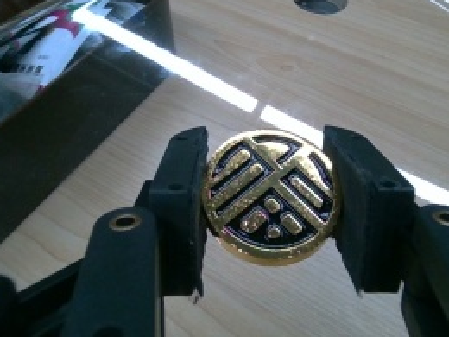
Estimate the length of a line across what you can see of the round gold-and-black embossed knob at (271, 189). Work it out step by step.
Actual size ≈ 3.1 cm
Edges: (271, 130), (271, 263)
Apparent size = 263 - 130 = 133 px
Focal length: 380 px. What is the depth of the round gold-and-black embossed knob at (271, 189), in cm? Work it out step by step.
Depth = focal length · actual size / apparent size = 380 · 3.1 / 133 = 8.9 cm
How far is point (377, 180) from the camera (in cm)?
7.4
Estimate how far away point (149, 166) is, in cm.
22.8
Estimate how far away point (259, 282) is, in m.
0.188
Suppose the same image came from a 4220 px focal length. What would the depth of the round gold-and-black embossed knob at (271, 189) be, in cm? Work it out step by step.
Depth = focal length · actual size / apparent size = 4220 · 3.1 / 133 = 98.4 cm
